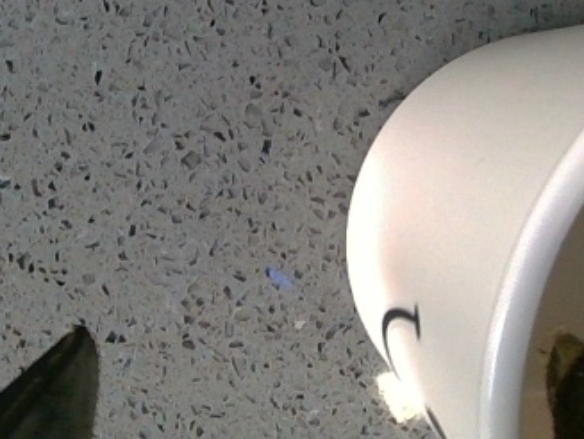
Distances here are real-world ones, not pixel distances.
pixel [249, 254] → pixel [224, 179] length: 1.7cm
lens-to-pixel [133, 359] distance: 15.6cm
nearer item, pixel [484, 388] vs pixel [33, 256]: pixel [484, 388]
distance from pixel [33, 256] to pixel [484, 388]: 10.5cm
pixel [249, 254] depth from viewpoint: 15.6cm
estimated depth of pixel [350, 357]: 16.4cm
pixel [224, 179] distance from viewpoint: 15.2cm
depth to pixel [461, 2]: 15.4cm
